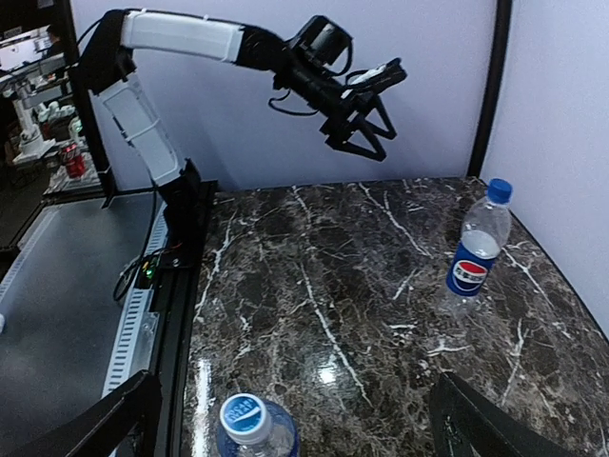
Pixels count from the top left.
If you had to nudge the bottle at (487, 223) out of the gripper's reach, which direction, left or right, in the camera frame would you nudge it?
(1) left
(2) right
Answer: 2
To push the blue cap at (500, 189) off the farther of the photo's left and right edges, which side of it do I poke, right or left?
(1) right
(2) left
Answer: 1
